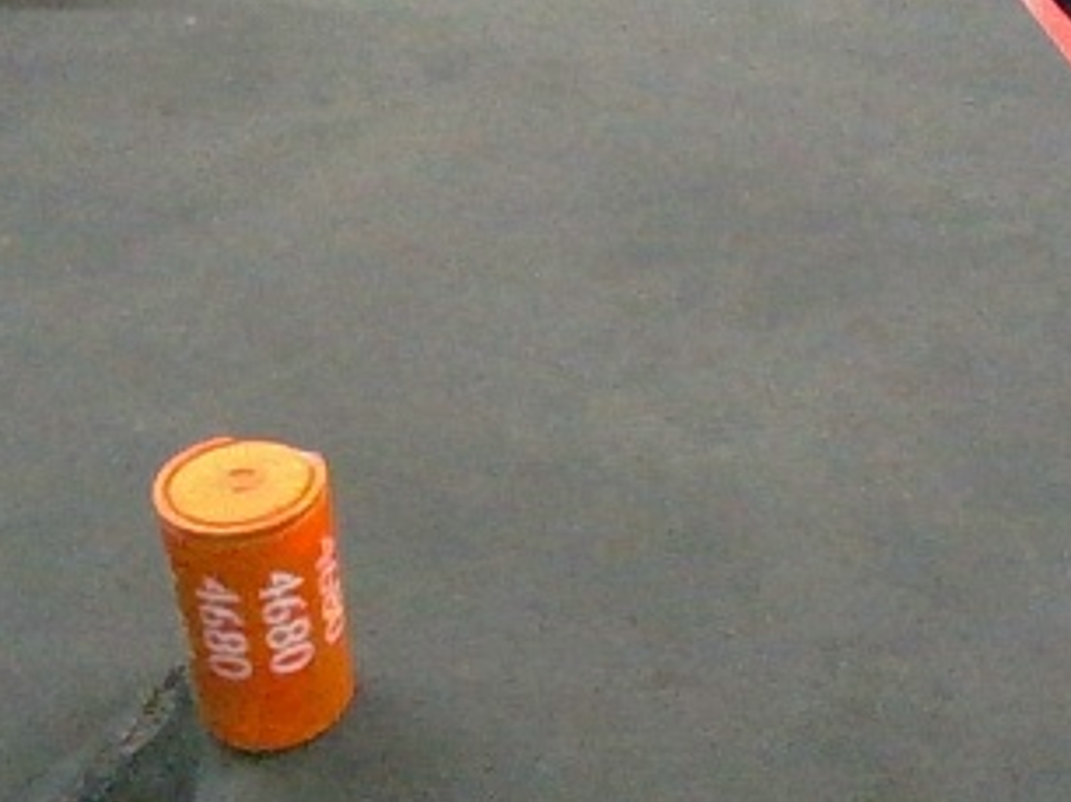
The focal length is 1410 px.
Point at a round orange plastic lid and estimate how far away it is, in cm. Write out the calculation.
Location: (225, 485)
Endpoints: (159, 488), (316, 488)
Size in pixels = 316 - 159 = 157 px
Real size ~ 4.2 cm
Depth = focal length * real size / size in pixels = 1410 * 4.2 / 157 = 37.7 cm
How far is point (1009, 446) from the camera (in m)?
0.558
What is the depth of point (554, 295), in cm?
66.8
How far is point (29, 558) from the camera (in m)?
0.478
